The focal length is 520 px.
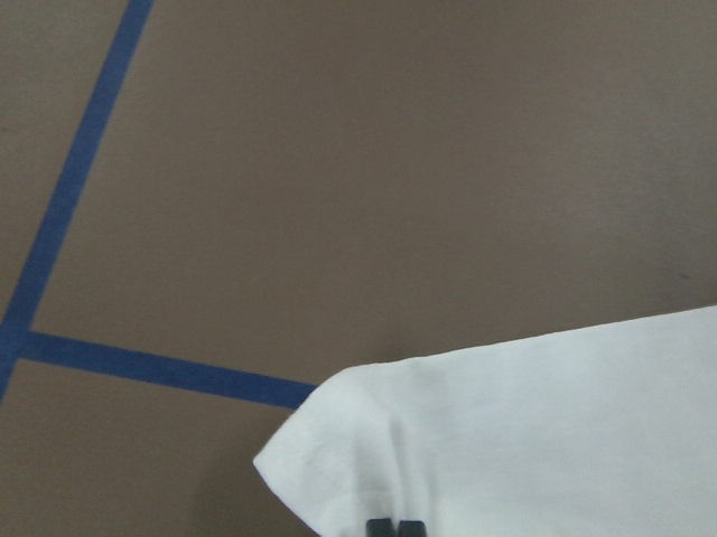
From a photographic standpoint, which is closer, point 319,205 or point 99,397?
point 99,397

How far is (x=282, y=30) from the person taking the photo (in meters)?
0.23

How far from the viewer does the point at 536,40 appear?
248 mm

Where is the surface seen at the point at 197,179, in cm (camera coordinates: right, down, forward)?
(-6.4, -3.7, 20.8)

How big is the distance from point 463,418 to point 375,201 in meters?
0.09

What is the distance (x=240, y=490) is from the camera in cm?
18.1

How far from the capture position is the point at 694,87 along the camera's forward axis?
0.833ft

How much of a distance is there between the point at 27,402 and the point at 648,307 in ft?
0.79

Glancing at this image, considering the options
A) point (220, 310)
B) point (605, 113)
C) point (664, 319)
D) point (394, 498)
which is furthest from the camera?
point (605, 113)

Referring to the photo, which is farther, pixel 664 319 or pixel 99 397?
pixel 664 319

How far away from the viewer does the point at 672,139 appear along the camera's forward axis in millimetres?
244

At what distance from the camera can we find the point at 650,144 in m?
0.24

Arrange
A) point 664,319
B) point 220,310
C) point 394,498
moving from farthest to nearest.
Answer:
point 664,319 → point 220,310 → point 394,498

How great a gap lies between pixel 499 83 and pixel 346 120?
0.07 meters

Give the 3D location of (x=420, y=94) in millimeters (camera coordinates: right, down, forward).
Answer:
(27, -79, 232)

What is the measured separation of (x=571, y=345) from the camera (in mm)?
209

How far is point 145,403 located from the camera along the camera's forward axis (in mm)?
184

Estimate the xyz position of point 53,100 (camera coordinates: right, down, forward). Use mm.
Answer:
(-123, -69, 209)

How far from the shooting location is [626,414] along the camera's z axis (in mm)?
203

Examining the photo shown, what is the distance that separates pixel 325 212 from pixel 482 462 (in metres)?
0.11

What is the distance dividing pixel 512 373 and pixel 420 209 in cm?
7.5

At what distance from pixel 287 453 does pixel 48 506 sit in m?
0.08
